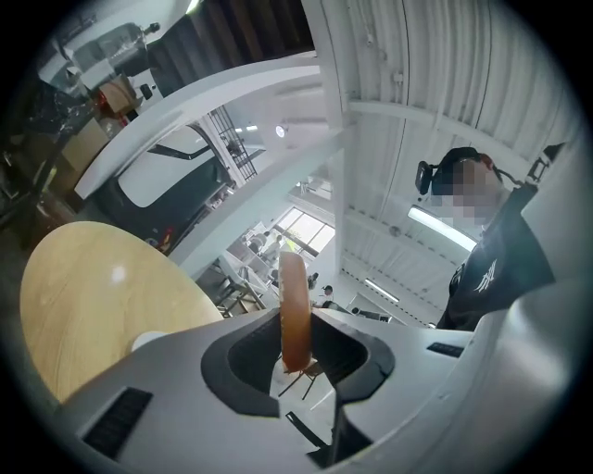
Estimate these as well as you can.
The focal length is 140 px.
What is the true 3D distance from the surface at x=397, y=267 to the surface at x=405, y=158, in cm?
218.4 cm

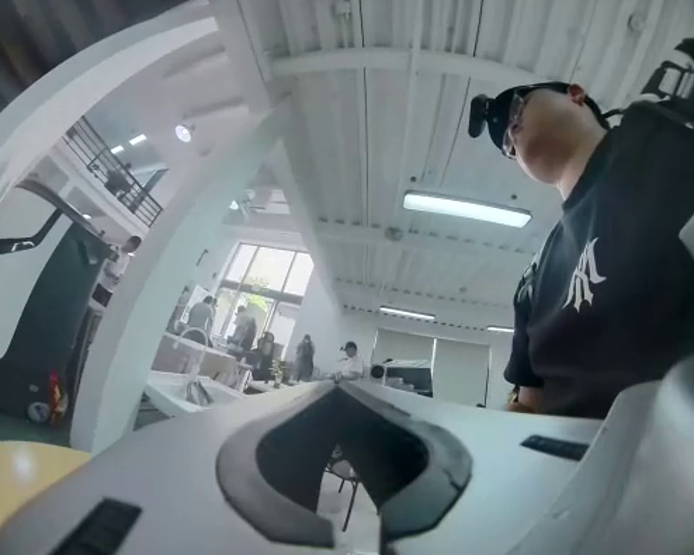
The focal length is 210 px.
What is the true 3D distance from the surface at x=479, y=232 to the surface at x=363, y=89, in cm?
172.3 cm

